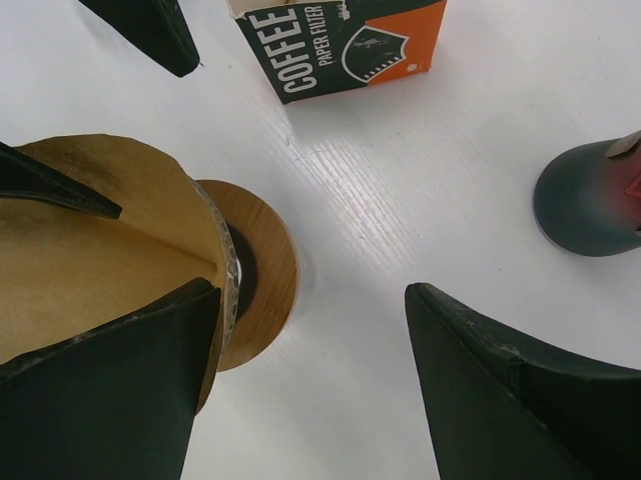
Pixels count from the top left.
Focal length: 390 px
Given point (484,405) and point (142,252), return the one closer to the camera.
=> point (484,405)
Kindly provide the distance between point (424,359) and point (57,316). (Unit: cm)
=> 13.7 centimeters
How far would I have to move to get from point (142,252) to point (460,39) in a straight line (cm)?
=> 31.8 centimeters
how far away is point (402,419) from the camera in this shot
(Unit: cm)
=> 32.4 centimeters
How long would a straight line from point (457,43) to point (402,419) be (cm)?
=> 32.5 centimeters
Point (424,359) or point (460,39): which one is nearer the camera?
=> point (424,359)
